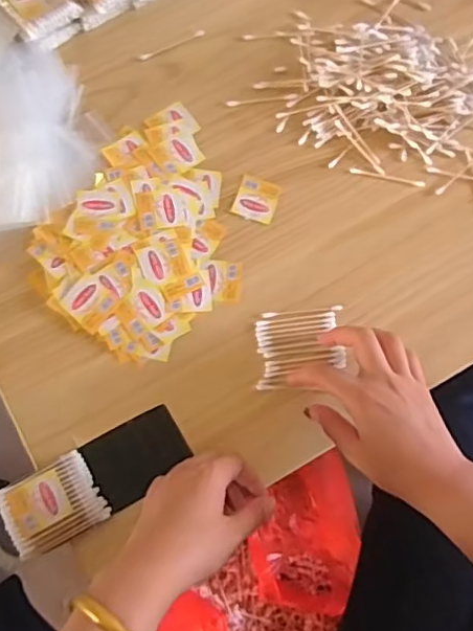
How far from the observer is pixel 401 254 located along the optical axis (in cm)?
56.3

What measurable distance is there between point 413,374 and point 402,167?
21.5 cm

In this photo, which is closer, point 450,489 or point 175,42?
point 450,489

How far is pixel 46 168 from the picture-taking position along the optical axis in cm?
54.6

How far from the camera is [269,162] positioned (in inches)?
23.08

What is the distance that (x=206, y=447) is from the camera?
1.694ft

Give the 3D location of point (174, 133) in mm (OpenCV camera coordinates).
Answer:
(-61, -177, 585)

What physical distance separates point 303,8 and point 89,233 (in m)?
0.327

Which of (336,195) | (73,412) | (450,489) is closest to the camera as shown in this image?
(450,489)

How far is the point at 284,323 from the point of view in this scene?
0.542 m

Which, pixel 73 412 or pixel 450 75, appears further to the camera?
pixel 450 75

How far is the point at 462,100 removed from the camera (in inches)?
23.16

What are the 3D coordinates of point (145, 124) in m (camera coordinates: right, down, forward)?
(-0.089, -0.187, 0.589)

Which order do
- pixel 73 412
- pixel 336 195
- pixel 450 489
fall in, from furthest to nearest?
1. pixel 336 195
2. pixel 73 412
3. pixel 450 489

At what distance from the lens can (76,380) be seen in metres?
0.523

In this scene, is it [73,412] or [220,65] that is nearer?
[73,412]

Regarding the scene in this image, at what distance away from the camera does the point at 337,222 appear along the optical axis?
57.0 cm

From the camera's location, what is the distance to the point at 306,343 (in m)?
0.533

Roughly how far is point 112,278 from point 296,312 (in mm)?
167

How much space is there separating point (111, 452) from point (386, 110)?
40.5cm

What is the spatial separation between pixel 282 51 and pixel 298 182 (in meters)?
0.142

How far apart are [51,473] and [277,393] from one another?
0.199 metres

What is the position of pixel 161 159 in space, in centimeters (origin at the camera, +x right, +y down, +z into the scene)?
(-7.2, -14.9, 57.6)
